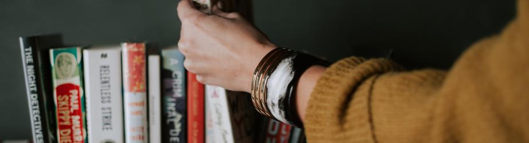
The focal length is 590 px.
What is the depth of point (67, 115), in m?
0.743
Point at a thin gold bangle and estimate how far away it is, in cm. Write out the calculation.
Pixel: (265, 78)
Edges: (261, 109), (281, 50)
Span in the image = sqrt((281 - 261)^2 + (109 - 50)^2) = 62 px
Real span: about 6.1 cm
Distance from the camera = focal length * real span / span in the image = 590 * 6.1 / 62 = 58.0 cm
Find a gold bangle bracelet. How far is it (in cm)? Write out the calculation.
Pixel: (258, 79)
Edges: (255, 108), (272, 50)
Span in the image = sqrt((272 - 255)^2 + (108 - 50)^2) = 60 px
Real span: about 6.1 cm
Distance from the camera = focal length * real span / span in the image = 590 * 6.1 / 60 = 60.0 cm
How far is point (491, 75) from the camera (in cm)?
41.5
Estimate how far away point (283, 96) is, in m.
0.560
